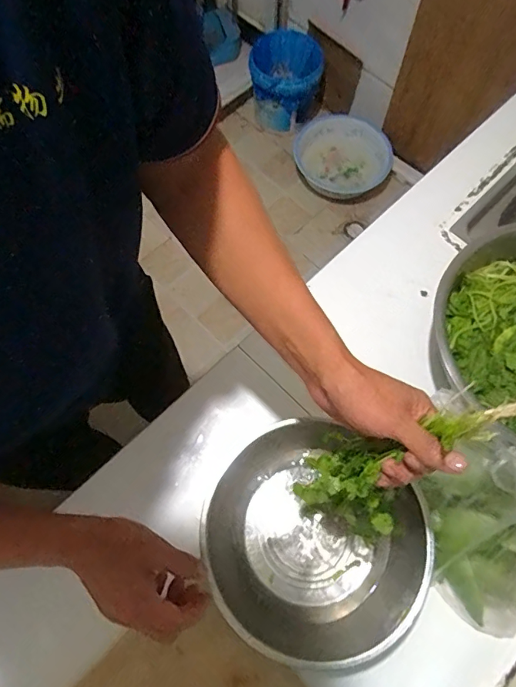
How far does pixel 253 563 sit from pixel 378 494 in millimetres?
231

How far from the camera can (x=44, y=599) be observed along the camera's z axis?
0.604 meters

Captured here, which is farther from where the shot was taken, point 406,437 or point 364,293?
point 364,293

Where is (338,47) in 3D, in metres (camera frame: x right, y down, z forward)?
(0.278, -1.020, 1.582)

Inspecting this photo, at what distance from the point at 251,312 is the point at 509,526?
16.28 inches

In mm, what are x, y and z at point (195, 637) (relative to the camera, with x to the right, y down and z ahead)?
(-73, 343, 536)

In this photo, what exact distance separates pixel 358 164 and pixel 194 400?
1.358m

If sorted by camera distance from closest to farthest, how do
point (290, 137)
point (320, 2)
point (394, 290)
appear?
1. point (394, 290)
2. point (320, 2)
3. point (290, 137)

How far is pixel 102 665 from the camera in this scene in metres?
0.542

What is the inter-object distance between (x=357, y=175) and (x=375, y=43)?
0.408 m

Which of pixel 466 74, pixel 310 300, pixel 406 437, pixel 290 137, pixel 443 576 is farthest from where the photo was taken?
pixel 290 137

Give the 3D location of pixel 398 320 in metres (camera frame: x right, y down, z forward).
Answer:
(0.223, -0.036, 0.730)

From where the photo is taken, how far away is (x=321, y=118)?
1.743m

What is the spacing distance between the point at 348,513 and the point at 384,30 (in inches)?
60.16

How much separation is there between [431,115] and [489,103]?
0.219 meters

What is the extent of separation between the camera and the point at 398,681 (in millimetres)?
585

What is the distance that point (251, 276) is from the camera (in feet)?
1.326

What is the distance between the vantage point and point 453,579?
0.574 metres

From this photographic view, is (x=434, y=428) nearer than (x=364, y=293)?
Yes

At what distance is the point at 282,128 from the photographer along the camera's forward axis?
1.725 meters

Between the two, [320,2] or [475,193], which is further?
[320,2]

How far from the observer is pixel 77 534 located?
409mm

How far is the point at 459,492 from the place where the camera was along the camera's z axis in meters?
0.574
